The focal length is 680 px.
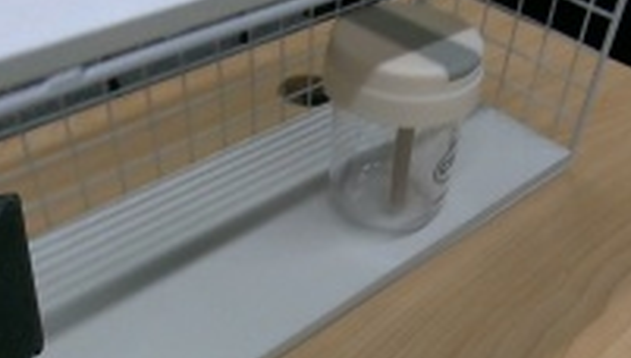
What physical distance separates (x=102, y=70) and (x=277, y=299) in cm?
19.8

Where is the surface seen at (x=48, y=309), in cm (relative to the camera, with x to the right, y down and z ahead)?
(-14.0, 6.9, 35.6)

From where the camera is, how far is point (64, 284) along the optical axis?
37.0cm

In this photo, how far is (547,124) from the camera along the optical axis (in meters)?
0.527

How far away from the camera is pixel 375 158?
1.197 ft

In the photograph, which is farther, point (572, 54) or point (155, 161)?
point (572, 54)

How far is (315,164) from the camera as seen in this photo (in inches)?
18.09

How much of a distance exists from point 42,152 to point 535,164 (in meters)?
0.341

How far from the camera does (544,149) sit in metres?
0.481

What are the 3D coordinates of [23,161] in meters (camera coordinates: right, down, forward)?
(-0.200, -0.011, 0.471)

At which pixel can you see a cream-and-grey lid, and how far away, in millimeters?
(403, 105), 333 millimeters

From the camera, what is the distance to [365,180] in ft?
1.242

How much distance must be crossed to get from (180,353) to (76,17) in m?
0.192

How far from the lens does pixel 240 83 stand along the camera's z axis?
1.839 feet

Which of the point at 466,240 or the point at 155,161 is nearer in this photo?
the point at 466,240

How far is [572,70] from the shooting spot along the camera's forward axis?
1.945 ft

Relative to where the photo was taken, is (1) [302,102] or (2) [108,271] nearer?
(2) [108,271]

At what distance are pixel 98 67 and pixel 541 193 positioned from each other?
346mm
